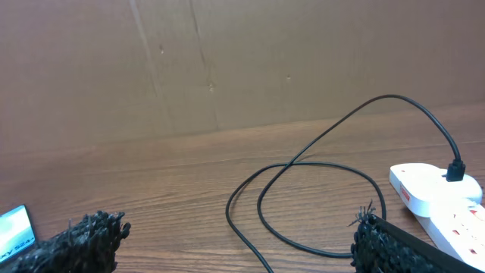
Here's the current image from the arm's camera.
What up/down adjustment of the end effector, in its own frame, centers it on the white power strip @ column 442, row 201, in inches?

3.9 down

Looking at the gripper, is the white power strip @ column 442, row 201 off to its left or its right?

right

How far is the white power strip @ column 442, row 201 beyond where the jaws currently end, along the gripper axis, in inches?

5.4

